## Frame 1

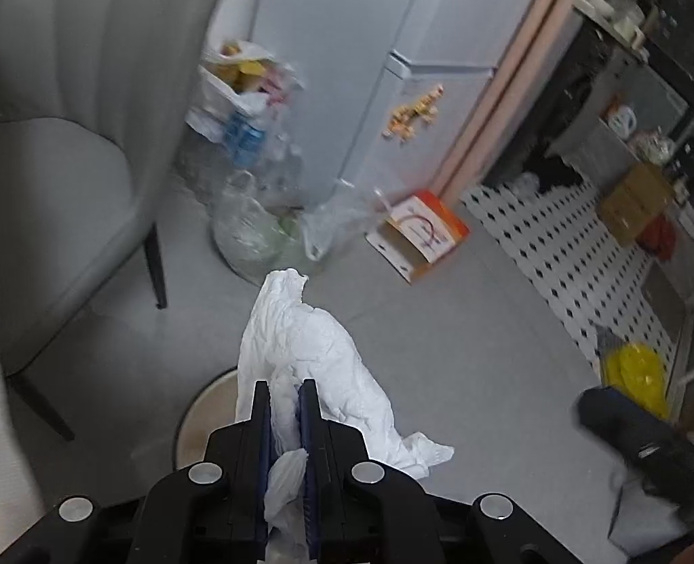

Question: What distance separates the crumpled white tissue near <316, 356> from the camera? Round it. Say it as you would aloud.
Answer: thirteen centimetres

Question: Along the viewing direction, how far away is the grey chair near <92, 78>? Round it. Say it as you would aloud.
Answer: fifty-two centimetres

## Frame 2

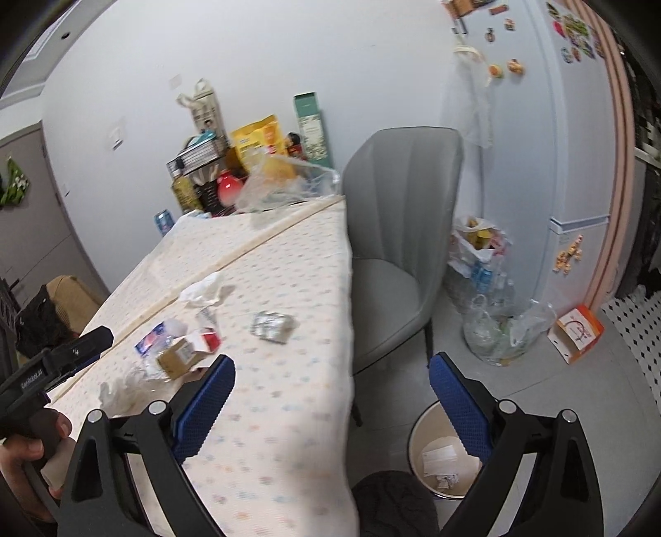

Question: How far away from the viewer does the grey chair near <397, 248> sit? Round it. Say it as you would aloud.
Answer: eighty-four centimetres

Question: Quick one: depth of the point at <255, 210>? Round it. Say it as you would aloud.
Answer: fifty-nine centimetres

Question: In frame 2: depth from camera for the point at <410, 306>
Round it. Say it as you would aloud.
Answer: sixty-nine centimetres

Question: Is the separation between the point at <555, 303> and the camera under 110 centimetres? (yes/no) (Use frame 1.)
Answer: no

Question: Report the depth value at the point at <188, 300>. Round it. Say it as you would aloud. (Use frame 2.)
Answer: thirty-six centimetres

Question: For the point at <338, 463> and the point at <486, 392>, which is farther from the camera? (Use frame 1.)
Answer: the point at <486, 392>

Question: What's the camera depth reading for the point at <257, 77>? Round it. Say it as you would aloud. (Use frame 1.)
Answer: ninety-nine centimetres

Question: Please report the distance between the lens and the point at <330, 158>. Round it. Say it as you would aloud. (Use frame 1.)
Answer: one hundred five centimetres

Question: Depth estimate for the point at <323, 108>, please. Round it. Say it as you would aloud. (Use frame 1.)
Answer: ninety-nine centimetres

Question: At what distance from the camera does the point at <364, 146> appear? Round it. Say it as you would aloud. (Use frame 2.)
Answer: eighty centimetres

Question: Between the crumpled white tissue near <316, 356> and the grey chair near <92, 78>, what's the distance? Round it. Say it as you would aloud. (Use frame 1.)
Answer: sixty-six centimetres

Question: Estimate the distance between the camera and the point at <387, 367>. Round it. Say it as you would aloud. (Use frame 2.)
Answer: one hundred four centimetres

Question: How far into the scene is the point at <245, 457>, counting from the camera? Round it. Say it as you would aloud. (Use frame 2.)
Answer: eighteen centimetres

